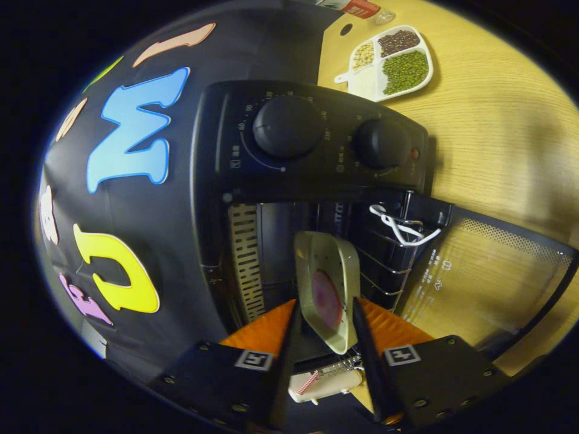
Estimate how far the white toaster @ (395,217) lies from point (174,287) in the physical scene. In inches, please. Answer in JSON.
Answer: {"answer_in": null}
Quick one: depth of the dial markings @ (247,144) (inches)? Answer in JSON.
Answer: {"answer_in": 3.6}
